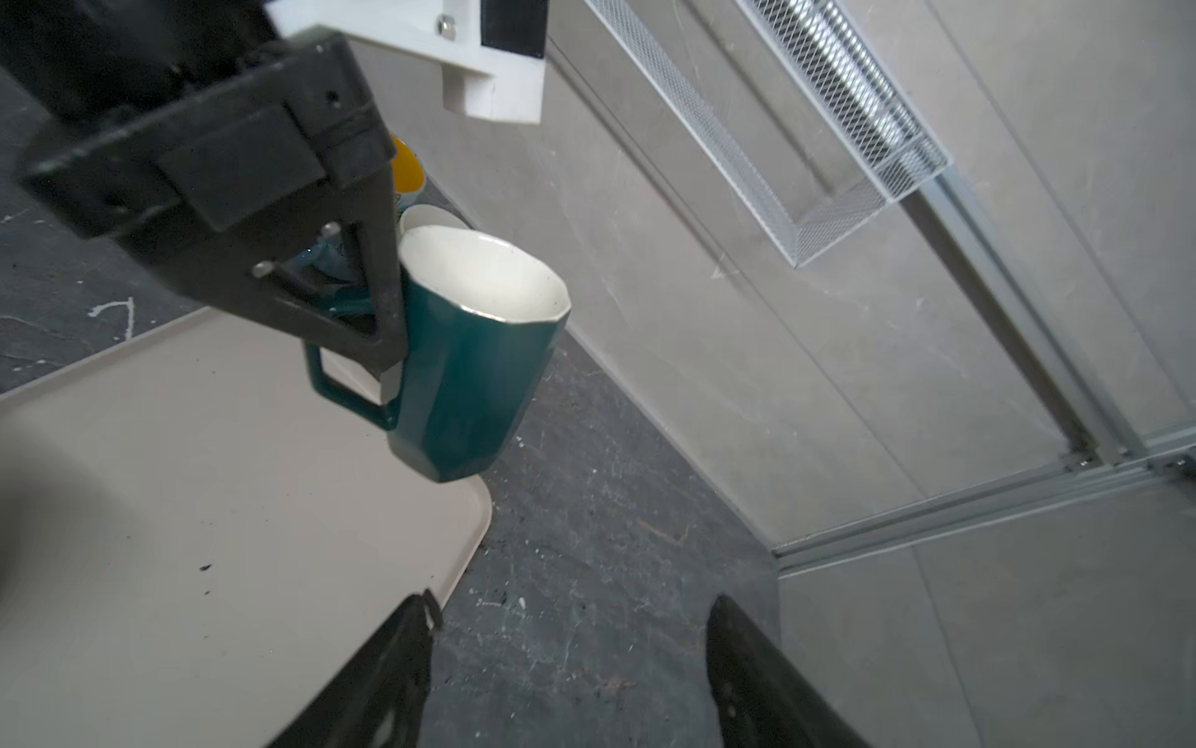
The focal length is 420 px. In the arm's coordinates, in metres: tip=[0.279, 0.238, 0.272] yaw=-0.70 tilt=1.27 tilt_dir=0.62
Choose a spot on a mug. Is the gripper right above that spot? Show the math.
Mug: pixel (488, 336)
Spot straight below the gripper: (288, 711)
Error right in the picture ≈ -0.016 m, ignoring height (the point only appears right of the landing spot because of the viewpoint)
Error up in the picture ≈ 0.099 m
Picture right, in the arm's axes = (cos(yaw), sin(yaw)) = (cos(-0.70), sin(-0.70)) = (0.765, -0.644)
Picture up, in the arm's axes = (-sin(yaw), cos(yaw)) = (0.644, 0.765)
Move = error right * picture right + error up * picture up = -0.016 * (0.765, -0.644) + 0.099 * (0.644, 0.765) = (0.052, 0.086) m
Goal = tip + move = (0.279, 0.238) + (0.052, 0.086) = (0.331, 0.324) m
Distance to move = sqrt(0.052^2 + 0.086^2) = 0.100 m
Lined up (within 0.02 m)? 0.100 >= 0.02, so no
